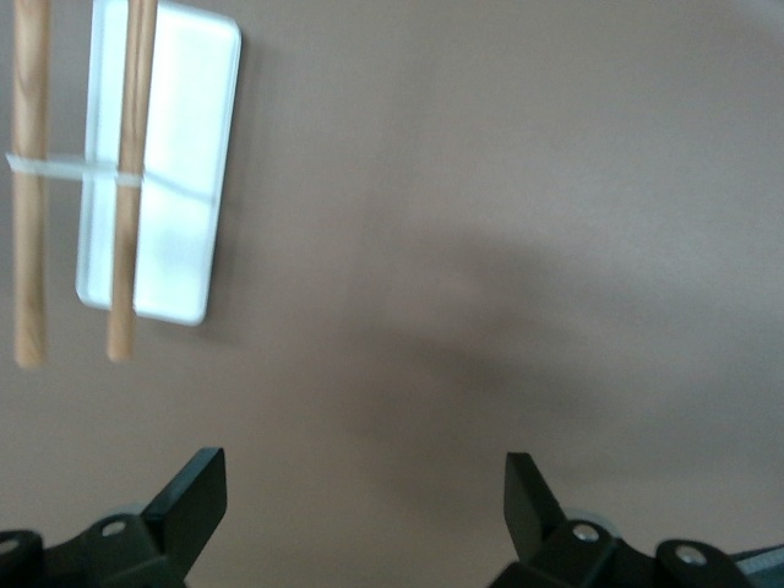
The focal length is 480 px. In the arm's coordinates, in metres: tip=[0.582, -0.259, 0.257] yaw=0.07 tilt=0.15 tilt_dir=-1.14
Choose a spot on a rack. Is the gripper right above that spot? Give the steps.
Rack: pixel (184, 158)
Going straight down, the gripper lands at: (367, 302)
Gap right in the image ~ -0.142 m
Gap up in the image ~ 0.124 m
Image right, in the arm's axes = (cos(yaw), sin(yaw)) = (cos(0.07), sin(0.07)) = (0.998, 0.070)
Image up, in the arm's axes = (-sin(yaw), cos(yaw)) = (-0.070, 0.998)
Move = gap right * image right + gap up * image up = -0.142 * (0.998, 0.070) + 0.124 * (-0.070, 0.998) = (-0.150, 0.114) m
New position = tip + move = (0.582, -0.259) + (-0.150, 0.114) = (0.432, -0.145) m
Length of the move = sqrt((-0.150)**2 + 0.114**2) = 0.188 m
Lined up (within 0.02 m)? 0.188 >= 0.02, so no
